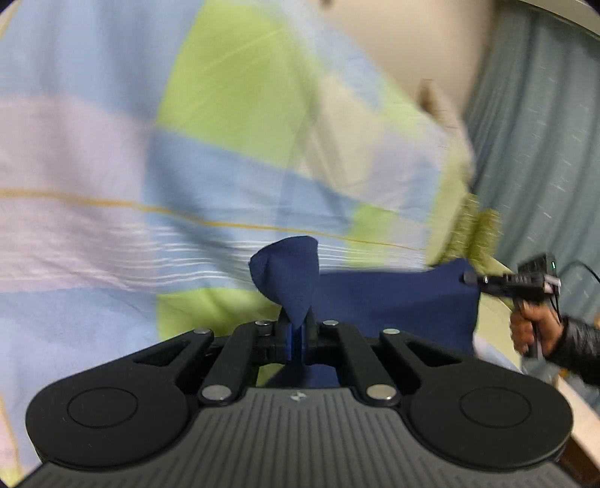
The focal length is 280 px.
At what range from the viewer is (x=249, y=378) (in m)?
0.071

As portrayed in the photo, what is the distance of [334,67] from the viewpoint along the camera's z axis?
1.198ft

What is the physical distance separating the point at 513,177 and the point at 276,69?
1.875m

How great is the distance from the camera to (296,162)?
0.367m

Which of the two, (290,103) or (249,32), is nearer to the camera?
(249,32)

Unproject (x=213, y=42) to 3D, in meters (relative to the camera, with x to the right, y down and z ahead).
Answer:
(-0.092, -0.217, 0.229)

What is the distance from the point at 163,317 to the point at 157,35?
0.959ft

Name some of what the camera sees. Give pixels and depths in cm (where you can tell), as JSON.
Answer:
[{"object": "grey curtain", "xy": [540, 150]}, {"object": "checked bedsheet", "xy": [225, 158], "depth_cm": 29.2}, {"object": "navy garment", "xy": [394, 297]}]

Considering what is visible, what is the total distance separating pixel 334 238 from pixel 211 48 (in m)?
0.361

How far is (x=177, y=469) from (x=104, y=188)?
10.26 inches

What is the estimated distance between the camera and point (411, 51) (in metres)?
0.974

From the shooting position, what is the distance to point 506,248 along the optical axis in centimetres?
152.1

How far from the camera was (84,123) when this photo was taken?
0.181 metres

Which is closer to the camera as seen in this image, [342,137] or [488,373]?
[488,373]

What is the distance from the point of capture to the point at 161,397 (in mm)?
55

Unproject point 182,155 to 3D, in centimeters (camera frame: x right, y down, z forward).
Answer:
(-12.0, -9.3, 25.8)

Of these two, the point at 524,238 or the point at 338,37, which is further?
the point at 524,238

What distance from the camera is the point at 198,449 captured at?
1.65 inches
